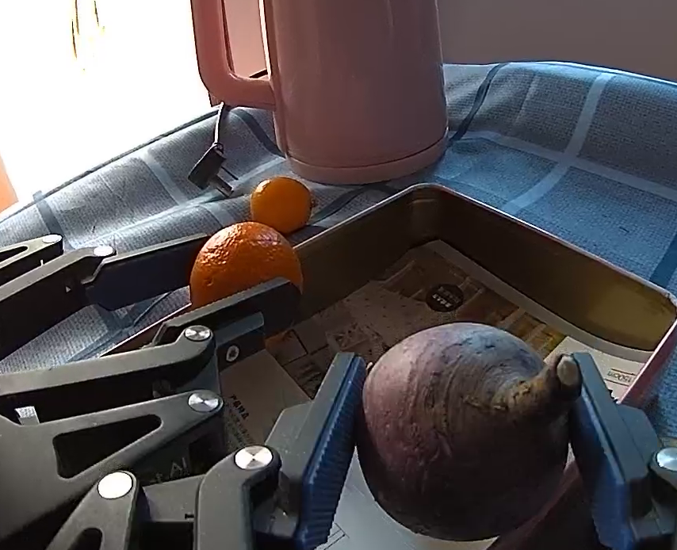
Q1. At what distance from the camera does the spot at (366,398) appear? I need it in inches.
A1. Approximately 4.1 in

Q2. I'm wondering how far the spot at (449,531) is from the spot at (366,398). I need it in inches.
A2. Approximately 1.4 in

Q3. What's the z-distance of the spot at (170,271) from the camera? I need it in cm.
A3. Approximately 17.7 cm

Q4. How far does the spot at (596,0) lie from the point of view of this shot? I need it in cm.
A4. Approximately 97.4 cm

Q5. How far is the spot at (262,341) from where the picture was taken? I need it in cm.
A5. Approximately 14.8 cm

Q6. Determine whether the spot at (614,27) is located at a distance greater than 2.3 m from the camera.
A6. No

